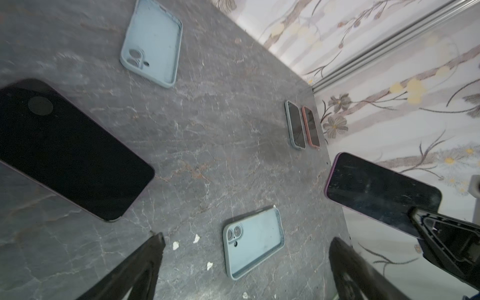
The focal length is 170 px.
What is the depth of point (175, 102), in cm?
27.5
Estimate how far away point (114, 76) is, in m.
0.224
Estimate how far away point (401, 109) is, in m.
0.631
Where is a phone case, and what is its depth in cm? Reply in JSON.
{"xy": [255, 233], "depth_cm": 31.5}
